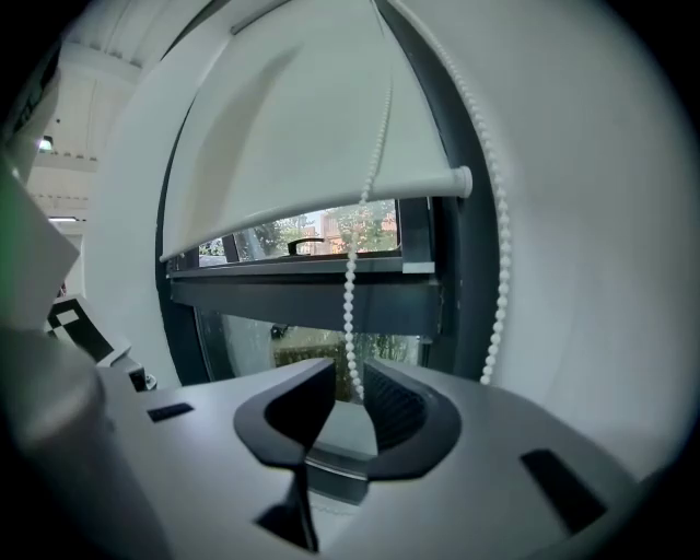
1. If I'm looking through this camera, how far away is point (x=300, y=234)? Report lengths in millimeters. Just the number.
481
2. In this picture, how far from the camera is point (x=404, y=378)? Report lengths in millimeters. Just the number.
74
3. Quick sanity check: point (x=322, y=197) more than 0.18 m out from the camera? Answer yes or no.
no
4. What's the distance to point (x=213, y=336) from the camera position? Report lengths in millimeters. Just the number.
501
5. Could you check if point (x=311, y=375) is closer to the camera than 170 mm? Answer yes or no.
yes
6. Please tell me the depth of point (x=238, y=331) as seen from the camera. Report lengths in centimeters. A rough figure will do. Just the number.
55
